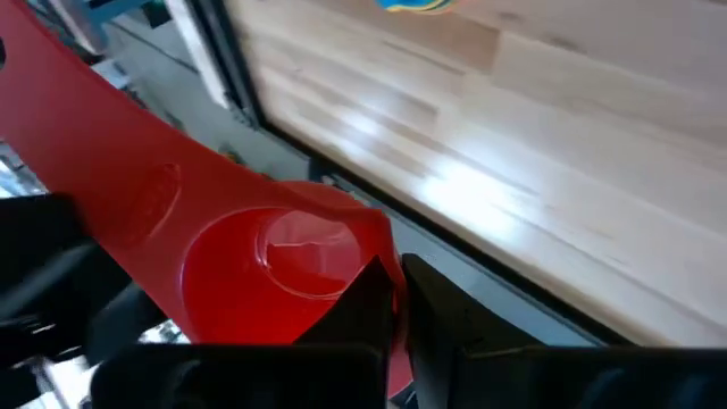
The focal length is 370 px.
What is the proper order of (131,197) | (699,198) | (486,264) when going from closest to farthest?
(131,197) → (699,198) → (486,264)

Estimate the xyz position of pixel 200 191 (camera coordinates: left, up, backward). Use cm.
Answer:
(4.7, 0.5, -10.3)

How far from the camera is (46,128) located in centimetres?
13.0

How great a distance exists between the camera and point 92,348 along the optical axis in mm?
134

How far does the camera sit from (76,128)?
12.4 cm

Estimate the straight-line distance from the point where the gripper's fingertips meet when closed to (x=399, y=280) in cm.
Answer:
2.1

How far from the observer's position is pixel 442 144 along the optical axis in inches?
15.22

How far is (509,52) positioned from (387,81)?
138mm

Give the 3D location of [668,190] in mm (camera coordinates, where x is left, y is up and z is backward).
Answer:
(-214, 12, -258)

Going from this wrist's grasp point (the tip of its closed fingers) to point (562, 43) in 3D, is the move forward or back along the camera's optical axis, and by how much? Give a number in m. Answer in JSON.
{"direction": "forward", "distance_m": 0.131}

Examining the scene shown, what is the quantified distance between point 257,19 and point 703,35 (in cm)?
44.0

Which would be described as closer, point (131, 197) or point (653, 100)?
point (131, 197)

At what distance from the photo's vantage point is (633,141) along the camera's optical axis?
0.252 m

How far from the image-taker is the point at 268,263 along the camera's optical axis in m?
0.121

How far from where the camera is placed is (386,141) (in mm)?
449

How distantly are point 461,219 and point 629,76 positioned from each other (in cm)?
25.1

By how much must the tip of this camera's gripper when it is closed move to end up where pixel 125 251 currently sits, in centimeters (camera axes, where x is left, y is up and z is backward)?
(8.5, 0.5, -0.4)

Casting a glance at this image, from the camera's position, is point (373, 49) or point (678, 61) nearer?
point (678, 61)

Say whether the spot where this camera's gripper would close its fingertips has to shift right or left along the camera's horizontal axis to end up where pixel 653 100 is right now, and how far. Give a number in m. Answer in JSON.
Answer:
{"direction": "right", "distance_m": 0.169}

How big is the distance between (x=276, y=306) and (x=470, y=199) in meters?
0.332

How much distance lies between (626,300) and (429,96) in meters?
0.277

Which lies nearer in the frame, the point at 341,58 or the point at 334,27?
the point at 334,27

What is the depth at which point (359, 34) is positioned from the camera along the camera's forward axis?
0.360 meters

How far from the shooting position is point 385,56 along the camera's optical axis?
1.167ft

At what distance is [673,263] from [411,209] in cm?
29.1

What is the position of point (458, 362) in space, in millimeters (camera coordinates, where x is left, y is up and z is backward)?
(-15, -25, -59)

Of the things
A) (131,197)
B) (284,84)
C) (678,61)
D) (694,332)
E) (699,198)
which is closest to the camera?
(131,197)
